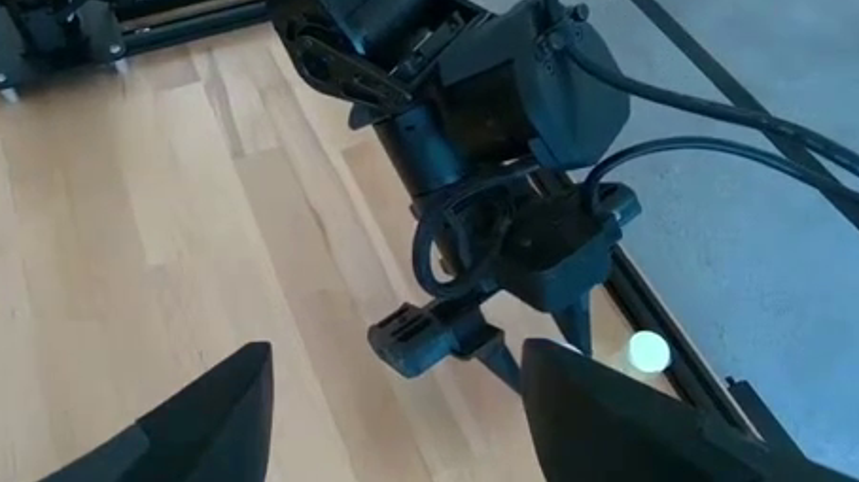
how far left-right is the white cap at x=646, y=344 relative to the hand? right: 187 mm
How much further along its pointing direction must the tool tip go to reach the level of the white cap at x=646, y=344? 261 mm
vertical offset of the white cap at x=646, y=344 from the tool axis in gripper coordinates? down: 138 mm
